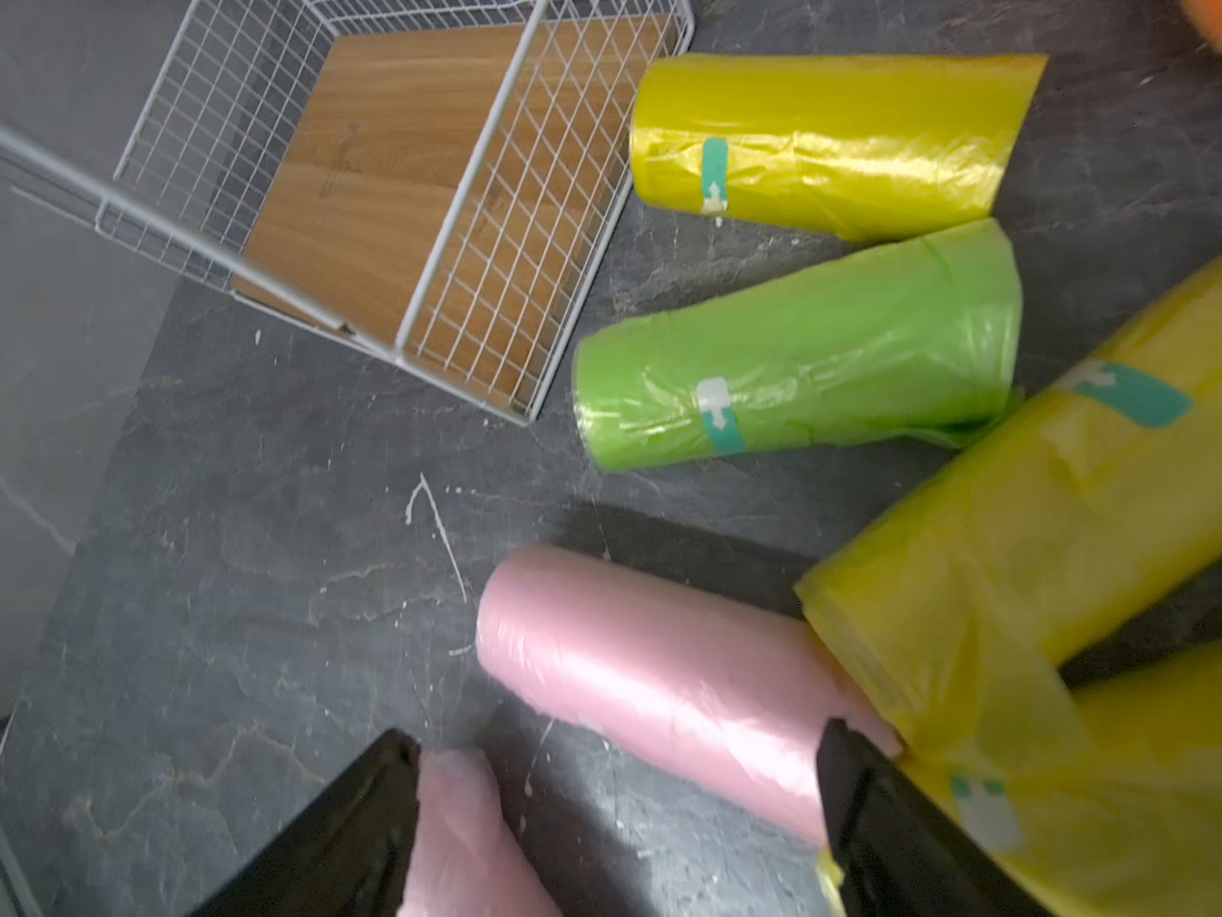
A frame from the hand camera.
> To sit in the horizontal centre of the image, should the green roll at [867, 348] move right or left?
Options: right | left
left
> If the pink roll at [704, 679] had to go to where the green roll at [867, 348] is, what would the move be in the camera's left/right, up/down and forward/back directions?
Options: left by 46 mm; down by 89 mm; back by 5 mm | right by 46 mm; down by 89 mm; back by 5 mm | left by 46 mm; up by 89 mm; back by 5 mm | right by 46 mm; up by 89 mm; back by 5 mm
right by 46 mm; up by 89 mm; back by 5 mm
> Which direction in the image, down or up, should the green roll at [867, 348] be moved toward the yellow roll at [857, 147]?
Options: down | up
up
